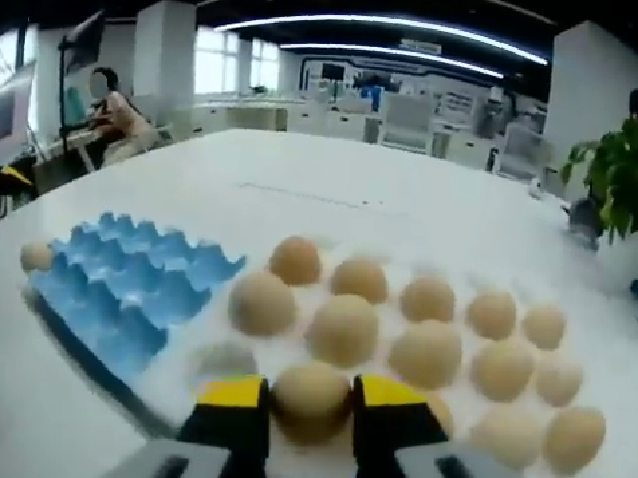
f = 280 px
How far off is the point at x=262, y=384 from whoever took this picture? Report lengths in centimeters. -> 10
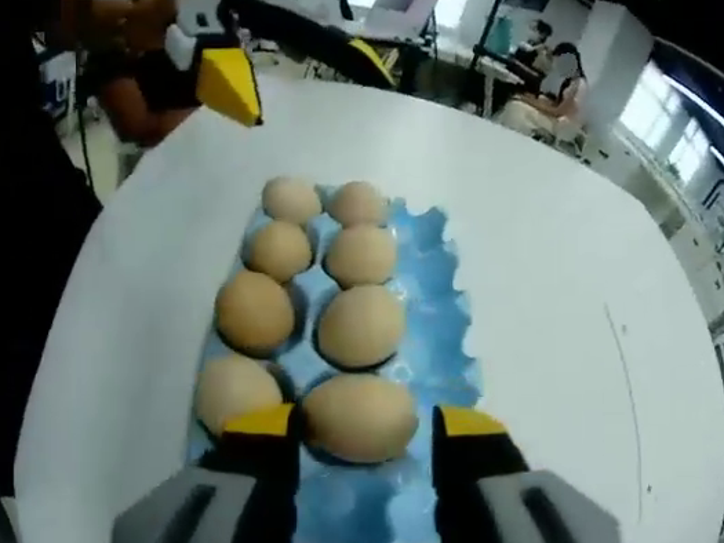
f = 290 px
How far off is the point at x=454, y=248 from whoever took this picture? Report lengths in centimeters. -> 20
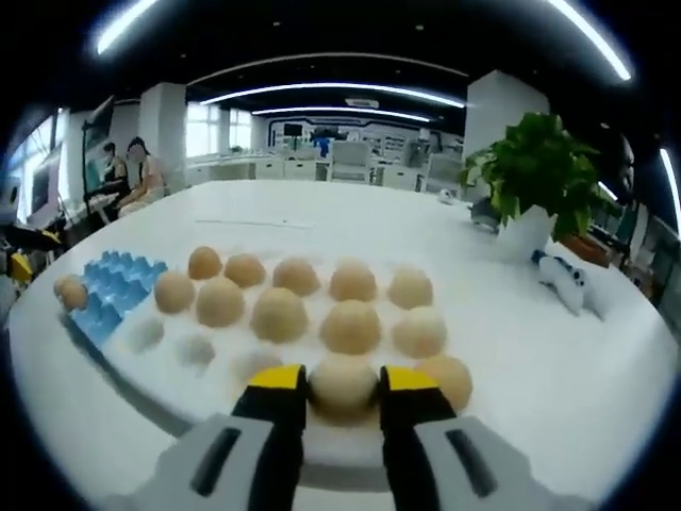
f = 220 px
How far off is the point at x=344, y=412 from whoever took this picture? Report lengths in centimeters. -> 9
